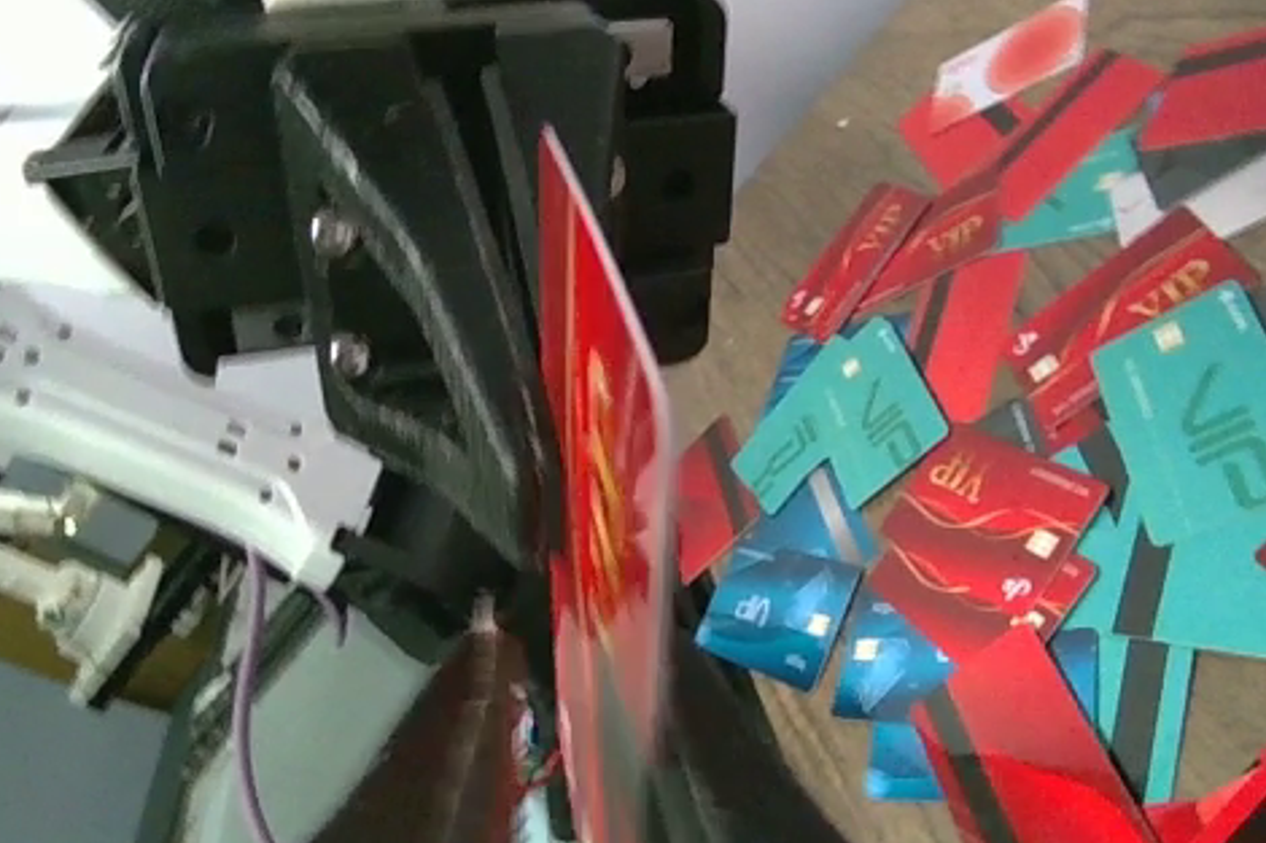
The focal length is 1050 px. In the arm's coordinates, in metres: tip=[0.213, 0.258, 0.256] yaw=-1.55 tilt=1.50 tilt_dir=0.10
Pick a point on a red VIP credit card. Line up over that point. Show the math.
Red VIP credit card: at (987, 513)
Where the gripper would land: (578, 695)
Error right in the image ≈ -0.036 m (as if seen from straight overhead; perspective puts the point's pixel right of the landing spot)
Error up in the image ≈ 0.229 m
Image right, in the arm's axes = (cos(yaw), sin(yaw)) = (cos(-1.55), sin(-1.55)) = (0.021, -1.000)
Image up, in the arm's axes = (-sin(yaw), cos(yaw)) = (1.000, 0.021)
Move = error right × image right + error up × image up = -0.036 × (0.021, -1.000) + 0.229 × (1.000, 0.021) = (0.228, 0.041) m
Target = tip + move = (0.213, 0.258) + (0.228, 0.041) = (0.441, 0.299) m
Length of the move = √(0.228² + 0.041²) = 0.232 m
Already lined up (within 0.02 m)? 0.232 ≥ 0.02, so no
